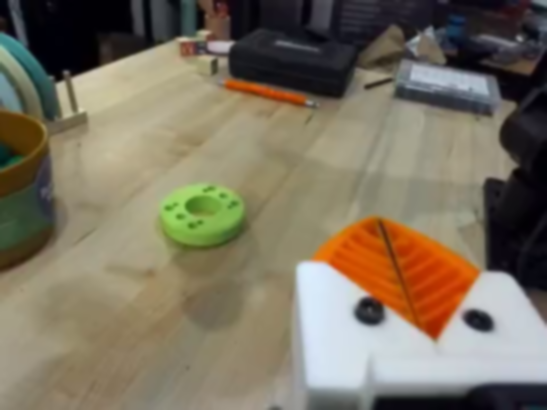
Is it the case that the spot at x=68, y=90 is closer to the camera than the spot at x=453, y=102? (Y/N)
Y
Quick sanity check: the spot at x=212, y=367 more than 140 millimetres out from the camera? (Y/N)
Y
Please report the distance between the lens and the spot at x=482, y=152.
about 642 millimetres
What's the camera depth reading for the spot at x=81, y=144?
about 554 millimetres
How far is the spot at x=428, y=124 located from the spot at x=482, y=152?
about 109 millimetres
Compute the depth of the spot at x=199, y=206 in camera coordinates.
about 451 millimetres
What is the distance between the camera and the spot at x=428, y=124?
about 715 millimetres
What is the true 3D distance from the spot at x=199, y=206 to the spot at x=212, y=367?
about 190 millimetres
